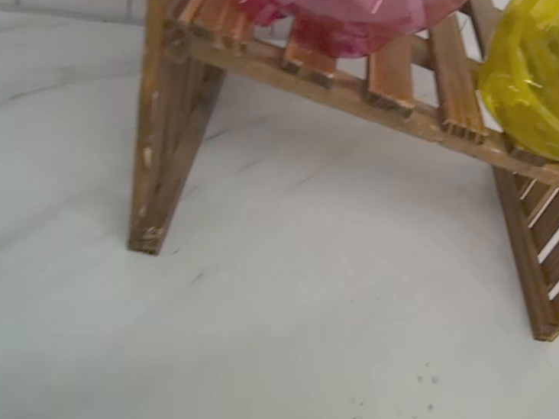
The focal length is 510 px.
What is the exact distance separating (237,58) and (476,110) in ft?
0.40

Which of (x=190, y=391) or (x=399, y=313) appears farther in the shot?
(x=399, y=313)

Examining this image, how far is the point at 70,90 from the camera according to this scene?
0.40 meters

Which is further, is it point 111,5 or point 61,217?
point 111,5

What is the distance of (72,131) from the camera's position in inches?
14.93

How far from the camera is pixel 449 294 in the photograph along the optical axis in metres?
0.37

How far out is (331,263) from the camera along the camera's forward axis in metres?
0.36

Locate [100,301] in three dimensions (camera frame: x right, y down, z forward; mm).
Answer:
(-85, 44, 306)

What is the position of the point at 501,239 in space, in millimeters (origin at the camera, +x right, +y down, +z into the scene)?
(195, 26, 422)

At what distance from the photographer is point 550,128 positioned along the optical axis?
232 millimetres

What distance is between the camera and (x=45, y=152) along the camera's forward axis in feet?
1.19

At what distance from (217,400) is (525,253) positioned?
26.3 centimetres

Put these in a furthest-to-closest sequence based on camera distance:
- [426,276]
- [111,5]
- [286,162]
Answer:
[111,5], [286,162], [426,276]

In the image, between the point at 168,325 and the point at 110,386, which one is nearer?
the point at 110,386

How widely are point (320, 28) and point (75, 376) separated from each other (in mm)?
188

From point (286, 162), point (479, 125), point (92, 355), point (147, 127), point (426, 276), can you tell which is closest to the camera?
point (479, 125)

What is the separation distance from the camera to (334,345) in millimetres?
318

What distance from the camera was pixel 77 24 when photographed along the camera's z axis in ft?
1.49

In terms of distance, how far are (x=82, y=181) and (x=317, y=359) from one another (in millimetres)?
171

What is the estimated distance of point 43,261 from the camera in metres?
0.31

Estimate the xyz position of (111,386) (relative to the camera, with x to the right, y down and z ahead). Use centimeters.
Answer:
(-7.2, 7.8, 27.9)

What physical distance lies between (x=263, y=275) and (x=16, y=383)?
12.6cm

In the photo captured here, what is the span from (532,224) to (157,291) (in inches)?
11.76
